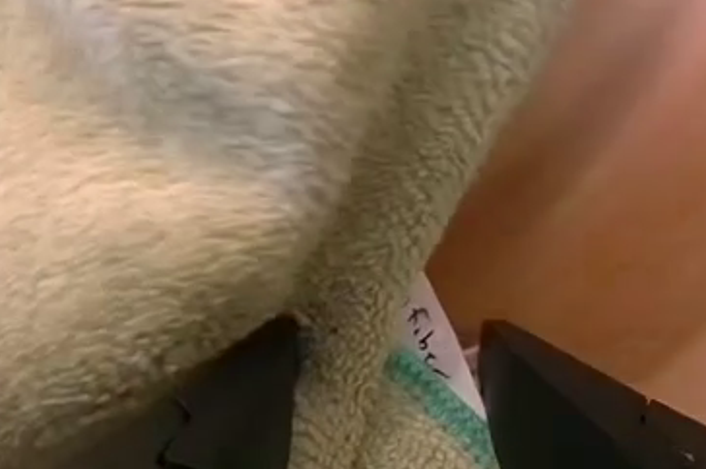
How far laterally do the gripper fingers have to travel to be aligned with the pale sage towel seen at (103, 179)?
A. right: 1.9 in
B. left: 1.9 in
B
